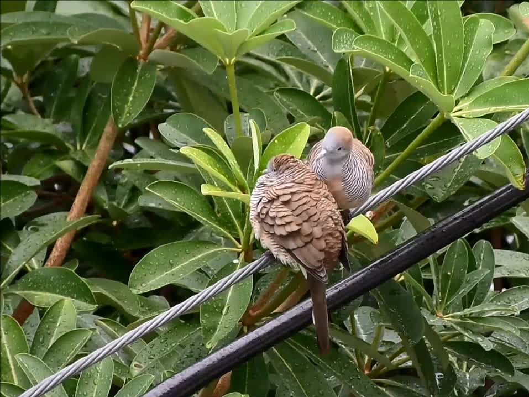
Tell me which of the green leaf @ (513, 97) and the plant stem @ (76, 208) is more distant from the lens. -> The plant stem.
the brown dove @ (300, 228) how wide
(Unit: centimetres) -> Roughly 7.5 cm.
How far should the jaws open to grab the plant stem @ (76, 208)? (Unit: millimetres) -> Roughly 16 mm.
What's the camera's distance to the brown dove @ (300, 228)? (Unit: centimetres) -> Roughly 118.0 cm.
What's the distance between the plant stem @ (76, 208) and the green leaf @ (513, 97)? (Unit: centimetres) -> Roughly 53.4 cm.
